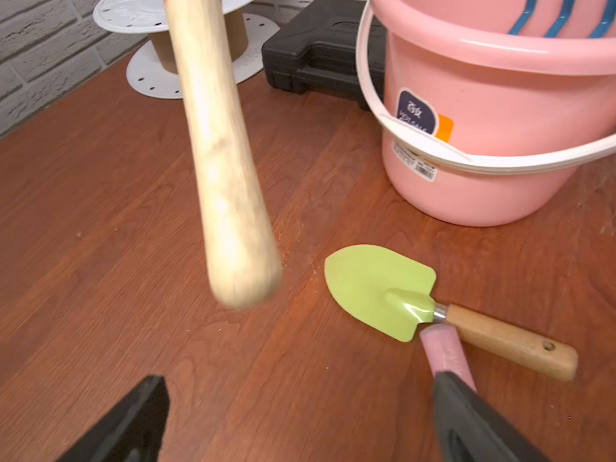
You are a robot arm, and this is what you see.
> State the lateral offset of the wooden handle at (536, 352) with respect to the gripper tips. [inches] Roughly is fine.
6 right
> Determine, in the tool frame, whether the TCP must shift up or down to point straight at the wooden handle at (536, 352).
down
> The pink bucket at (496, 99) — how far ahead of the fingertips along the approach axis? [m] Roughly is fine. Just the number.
0.14
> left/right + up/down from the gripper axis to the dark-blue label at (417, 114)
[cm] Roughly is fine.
8 right, 5 up
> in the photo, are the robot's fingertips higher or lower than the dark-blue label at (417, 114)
lower
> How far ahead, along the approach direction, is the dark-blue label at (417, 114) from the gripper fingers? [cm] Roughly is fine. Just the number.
18
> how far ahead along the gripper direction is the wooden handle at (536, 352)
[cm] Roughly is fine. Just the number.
9
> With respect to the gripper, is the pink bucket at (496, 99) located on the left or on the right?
right
